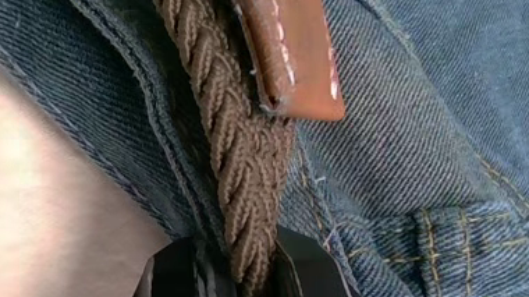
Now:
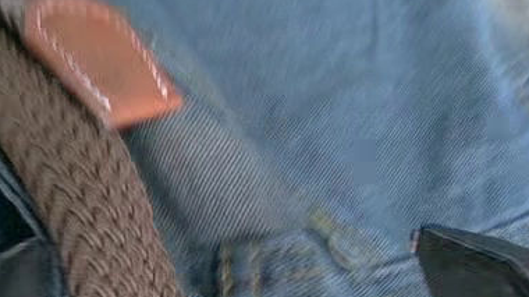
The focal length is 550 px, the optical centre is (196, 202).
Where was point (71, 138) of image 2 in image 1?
moved
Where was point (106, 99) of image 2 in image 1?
moved
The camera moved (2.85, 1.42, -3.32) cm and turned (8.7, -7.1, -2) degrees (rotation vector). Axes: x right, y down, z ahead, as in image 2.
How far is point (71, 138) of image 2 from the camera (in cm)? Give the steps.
Same point in image 1: it moved, so can't triangulate
Depth by eye ≈ 10.0 cm
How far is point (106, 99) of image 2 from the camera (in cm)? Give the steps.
Same point in image 1: it moved, so can't triangulate
Depth by eye ≈ 10.7 cm
